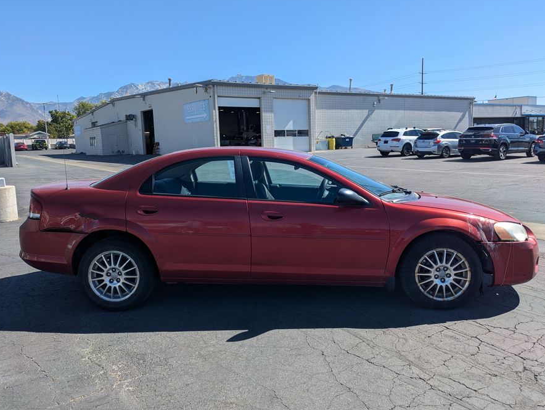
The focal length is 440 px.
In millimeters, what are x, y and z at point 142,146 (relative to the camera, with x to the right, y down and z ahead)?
(-11512, -5237, 38703)

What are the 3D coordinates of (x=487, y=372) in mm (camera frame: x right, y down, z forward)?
(1570, 1227, 3187)

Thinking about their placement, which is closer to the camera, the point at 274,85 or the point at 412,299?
the point at 412,299

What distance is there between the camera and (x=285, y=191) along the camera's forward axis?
14.6 feet

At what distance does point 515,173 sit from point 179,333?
51.6 feet

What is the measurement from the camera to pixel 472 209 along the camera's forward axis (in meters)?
4.45

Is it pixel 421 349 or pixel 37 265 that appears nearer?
pixel 421 349

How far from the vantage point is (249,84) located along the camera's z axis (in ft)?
102

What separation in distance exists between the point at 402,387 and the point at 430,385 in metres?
0.20

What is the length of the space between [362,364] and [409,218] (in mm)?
1484

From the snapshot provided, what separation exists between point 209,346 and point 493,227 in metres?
2.89

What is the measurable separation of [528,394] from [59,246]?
4.17 meters

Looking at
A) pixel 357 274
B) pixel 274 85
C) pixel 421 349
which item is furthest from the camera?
pixel 274 85

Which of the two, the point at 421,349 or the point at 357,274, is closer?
the point at 421,349

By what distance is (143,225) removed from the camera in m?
4.22

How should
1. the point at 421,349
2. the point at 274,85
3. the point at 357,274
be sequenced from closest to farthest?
the point at 421,349 < the point at 357,274 < the point at 274,85

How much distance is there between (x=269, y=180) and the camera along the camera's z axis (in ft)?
14.7

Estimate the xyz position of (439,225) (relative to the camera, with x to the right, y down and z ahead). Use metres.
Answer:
(1.58, 0.19, 4.10)

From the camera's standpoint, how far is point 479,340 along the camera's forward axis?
368cm

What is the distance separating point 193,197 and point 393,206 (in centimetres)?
195

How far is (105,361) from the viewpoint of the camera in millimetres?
3431

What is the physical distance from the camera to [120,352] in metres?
3.57

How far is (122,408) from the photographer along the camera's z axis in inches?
112
